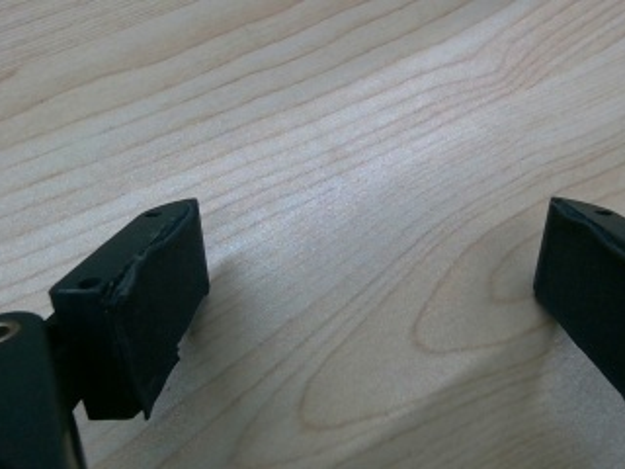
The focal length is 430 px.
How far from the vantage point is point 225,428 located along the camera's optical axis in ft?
0.297

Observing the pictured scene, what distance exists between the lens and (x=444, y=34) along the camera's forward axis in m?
0.134

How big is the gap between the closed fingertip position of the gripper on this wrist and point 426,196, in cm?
1.9

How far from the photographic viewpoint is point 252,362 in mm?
96

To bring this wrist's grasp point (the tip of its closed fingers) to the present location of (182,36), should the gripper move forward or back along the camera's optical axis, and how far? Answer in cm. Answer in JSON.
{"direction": "forward", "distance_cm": 3.1}

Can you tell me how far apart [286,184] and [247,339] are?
4.1cm

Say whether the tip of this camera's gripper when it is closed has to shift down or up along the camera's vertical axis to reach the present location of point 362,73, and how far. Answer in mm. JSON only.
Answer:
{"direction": "up", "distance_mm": 45}

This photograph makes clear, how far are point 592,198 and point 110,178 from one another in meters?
0.129

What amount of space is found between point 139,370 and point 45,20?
0.436 ft

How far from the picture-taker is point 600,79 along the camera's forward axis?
0.123 metres

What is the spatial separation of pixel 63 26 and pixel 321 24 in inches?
3.28

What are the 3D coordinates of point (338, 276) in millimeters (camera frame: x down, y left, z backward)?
(10, -7, -103)

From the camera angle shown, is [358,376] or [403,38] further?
[403,38]

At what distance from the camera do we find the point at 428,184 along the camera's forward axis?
112mm

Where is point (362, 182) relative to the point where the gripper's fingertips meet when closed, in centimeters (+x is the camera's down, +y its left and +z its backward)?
(-0.9, -0.1, -0.6)

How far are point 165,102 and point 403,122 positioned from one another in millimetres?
70

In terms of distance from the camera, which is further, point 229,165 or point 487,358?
point 229,165

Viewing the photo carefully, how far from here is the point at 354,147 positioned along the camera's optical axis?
0.118m

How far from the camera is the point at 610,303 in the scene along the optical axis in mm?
67

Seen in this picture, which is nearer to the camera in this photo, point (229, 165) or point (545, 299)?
point (545, 299)

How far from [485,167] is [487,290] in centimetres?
3.5

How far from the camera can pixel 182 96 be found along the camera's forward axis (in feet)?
0.420

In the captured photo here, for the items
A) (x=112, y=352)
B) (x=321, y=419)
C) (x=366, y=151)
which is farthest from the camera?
(x=366, y=151)

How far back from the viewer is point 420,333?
0.096 m

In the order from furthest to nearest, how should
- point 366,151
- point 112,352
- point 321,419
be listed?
point 366,151 → point 321,419 → point 112,352

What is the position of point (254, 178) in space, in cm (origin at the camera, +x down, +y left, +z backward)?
(-1.5, 1.5, -11.5)

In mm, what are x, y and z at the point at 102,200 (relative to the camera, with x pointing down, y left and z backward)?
(-9, 55, -115)
